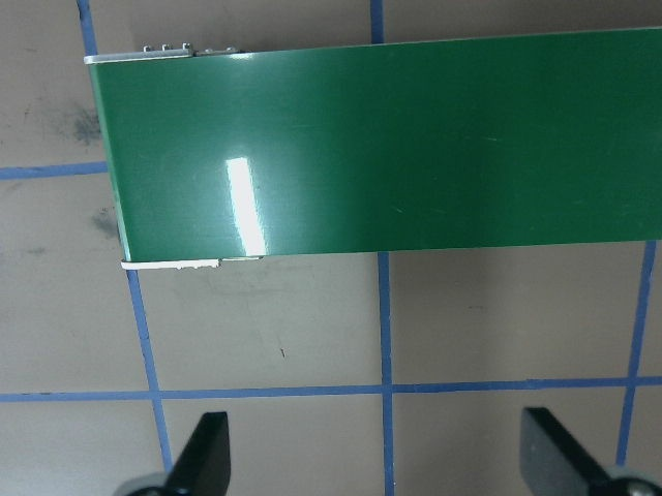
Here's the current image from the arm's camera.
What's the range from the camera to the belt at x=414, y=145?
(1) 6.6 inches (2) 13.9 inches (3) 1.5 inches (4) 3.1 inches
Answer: 2
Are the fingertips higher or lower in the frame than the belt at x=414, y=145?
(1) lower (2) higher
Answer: 1
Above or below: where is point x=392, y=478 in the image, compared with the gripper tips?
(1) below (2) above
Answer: 1
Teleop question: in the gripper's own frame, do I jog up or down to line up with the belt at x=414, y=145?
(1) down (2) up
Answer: 2
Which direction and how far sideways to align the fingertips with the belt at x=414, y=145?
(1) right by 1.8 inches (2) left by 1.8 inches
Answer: 1
